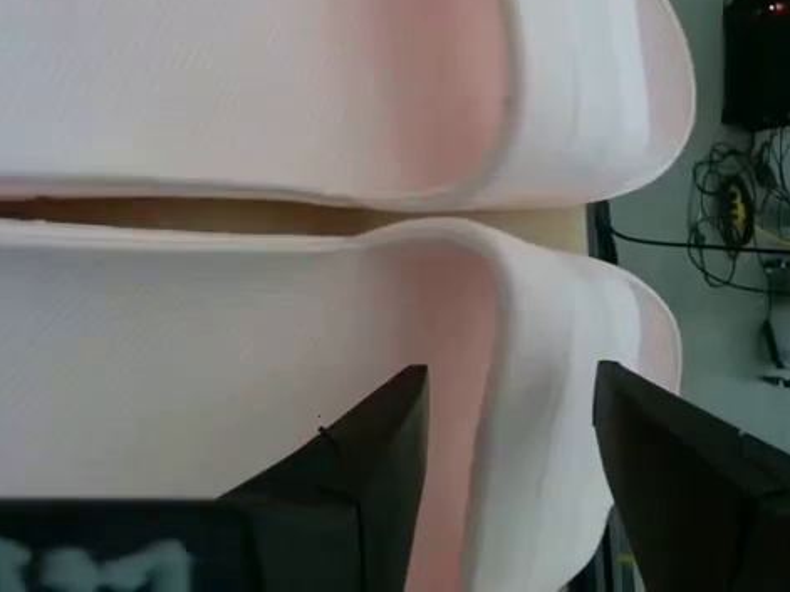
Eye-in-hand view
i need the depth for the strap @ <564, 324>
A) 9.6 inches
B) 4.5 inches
B)
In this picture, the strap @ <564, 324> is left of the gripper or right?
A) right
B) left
A)
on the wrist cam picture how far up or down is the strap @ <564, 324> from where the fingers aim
up by 0.4 inches
